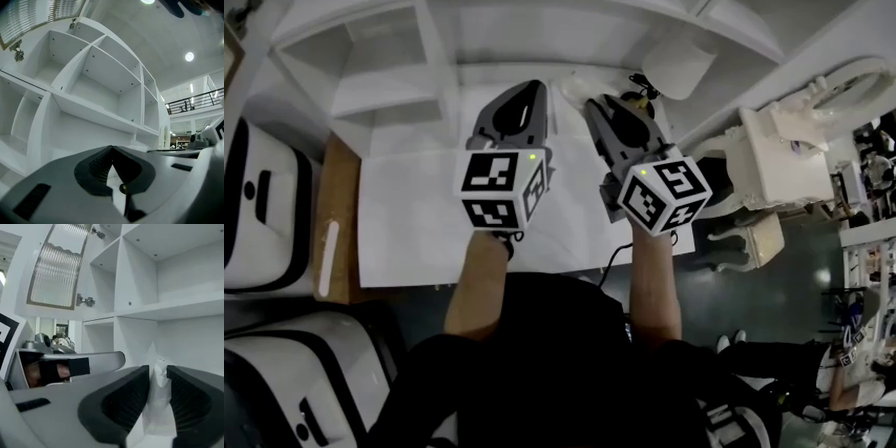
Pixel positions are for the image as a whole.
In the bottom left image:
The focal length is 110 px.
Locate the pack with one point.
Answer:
(157, 413)

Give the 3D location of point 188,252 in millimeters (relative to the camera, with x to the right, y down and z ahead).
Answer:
(315, -374, 347)

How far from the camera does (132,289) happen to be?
0.41 m

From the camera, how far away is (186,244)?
315 mm

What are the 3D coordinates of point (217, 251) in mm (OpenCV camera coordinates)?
(388, -333, 241)

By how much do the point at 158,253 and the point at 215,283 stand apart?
305 millimetres

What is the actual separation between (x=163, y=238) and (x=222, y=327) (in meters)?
0.43

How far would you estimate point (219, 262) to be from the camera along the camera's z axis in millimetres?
245

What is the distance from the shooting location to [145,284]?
1.485ft

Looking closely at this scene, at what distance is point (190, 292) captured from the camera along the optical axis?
0.36 meters

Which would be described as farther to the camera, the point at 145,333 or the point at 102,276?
the point at 102,276

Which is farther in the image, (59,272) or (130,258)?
(59,272)

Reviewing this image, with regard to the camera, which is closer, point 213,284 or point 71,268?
point 213,284

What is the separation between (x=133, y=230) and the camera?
1.055 ft

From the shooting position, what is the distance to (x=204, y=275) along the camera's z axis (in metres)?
0.31

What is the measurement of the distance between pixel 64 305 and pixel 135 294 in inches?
13.63

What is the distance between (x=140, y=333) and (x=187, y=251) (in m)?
0.43

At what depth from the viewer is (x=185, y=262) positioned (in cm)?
36.7
